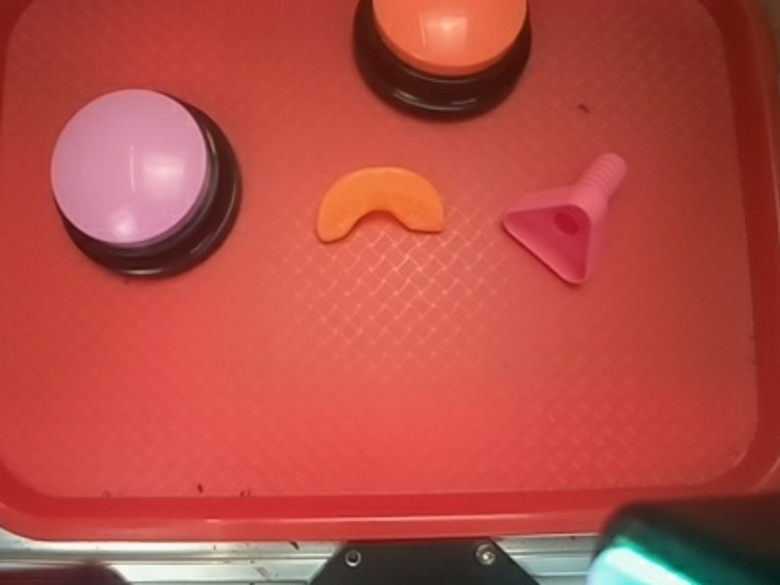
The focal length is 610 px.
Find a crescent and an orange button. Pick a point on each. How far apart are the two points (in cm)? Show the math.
Crescent: at (380, 203), depth ~ 28.2 cm
Orange button: at (446, 19), depth ~ 26.6 cm
Offset in the image plane ~ 8.6 cm
Depth offset = 28.2 - 26.6 = 1.6 cm
Total distance = sqrt(offset in the image plane**2 + depth offset**2) = sqrt(8.6**2 + 1.6**2) = 8.7 cm
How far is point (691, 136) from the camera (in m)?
0.303
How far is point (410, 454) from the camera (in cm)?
28.7
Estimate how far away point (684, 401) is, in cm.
29.3
